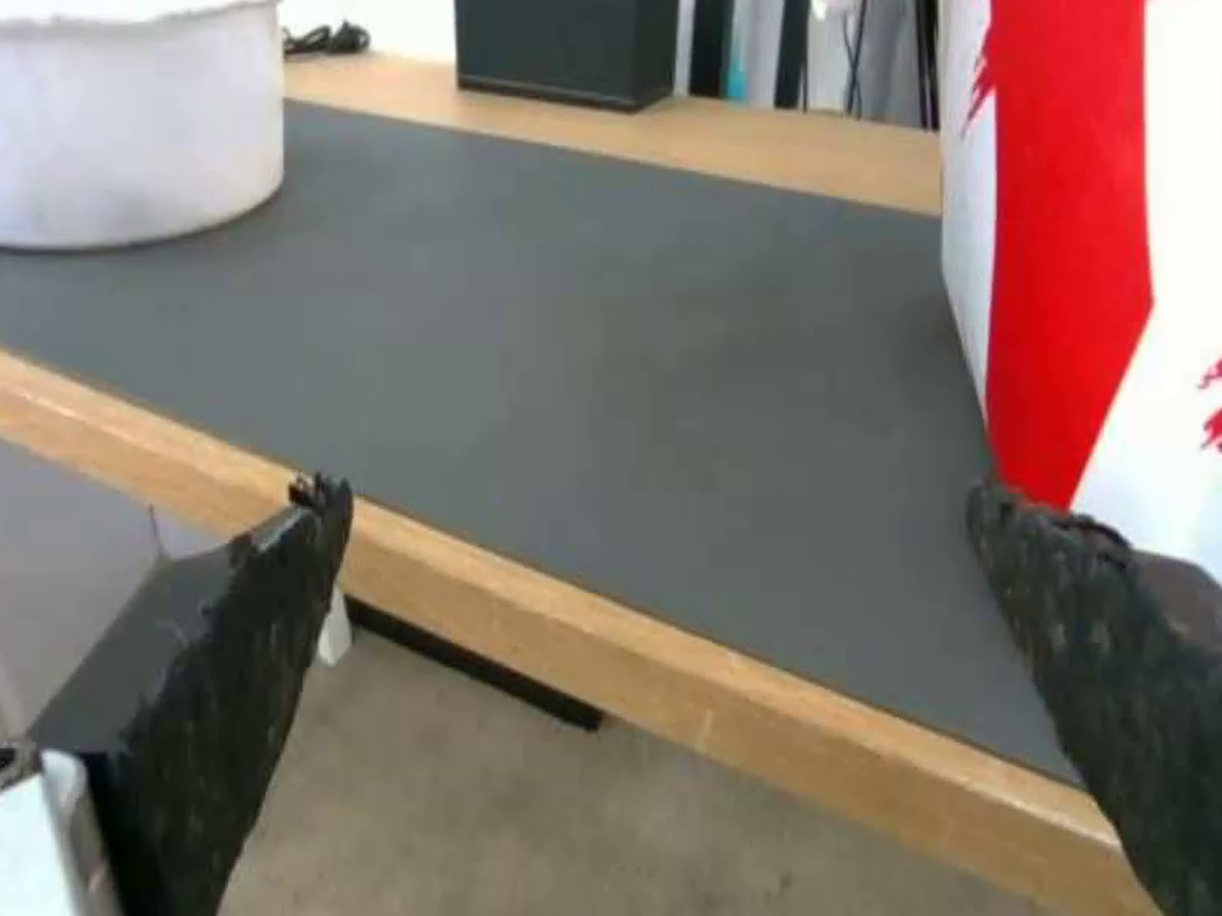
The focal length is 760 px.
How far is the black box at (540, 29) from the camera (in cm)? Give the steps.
True size ≈ 22.6 cm
Edges: (457, 25), (676, 38)
Size in the image = √((676 - 457)² + (38 - 25)²) = 219 px
Distance = focal length × true size / size in the image = 760 × 22.6 / 219 = 78.4 cm
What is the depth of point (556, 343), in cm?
38.5
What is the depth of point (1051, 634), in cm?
10.8
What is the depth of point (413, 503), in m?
0.29
